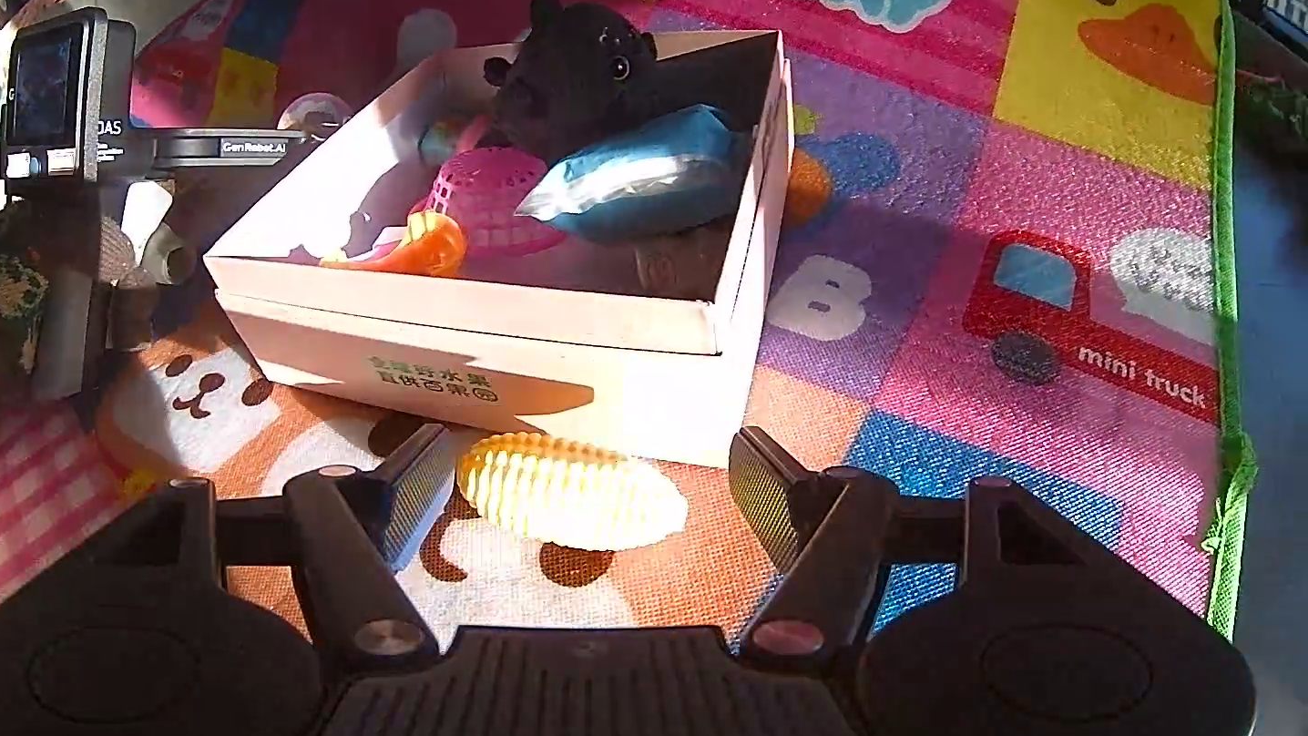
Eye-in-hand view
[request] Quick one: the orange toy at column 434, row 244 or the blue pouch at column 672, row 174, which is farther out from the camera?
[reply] The orange toy.
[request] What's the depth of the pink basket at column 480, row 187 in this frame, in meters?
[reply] 0.297 m.
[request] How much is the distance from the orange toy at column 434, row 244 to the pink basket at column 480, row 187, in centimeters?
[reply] 4.5 cm.
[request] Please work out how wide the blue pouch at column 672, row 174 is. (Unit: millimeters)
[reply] 38 mm.
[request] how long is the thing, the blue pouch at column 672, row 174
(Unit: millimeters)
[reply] 75 mm.
